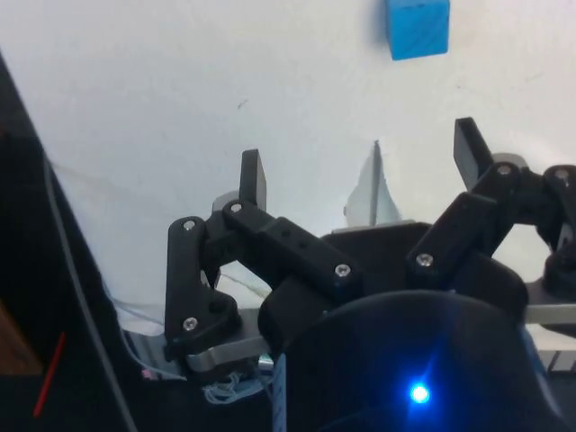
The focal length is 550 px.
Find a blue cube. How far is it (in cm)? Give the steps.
Position in the image: (417, 22)
Opposite edges: (386, 30), (448, 30)
Size in the image = 448 - 386 = 62 px
True size ≈ 5.2 cm
Distance = focal length · true size / size in the image = 550 · 5.2 / 62 = 46.1 cm
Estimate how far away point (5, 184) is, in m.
1.344
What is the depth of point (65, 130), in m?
0.621
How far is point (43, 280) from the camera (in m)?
1.175
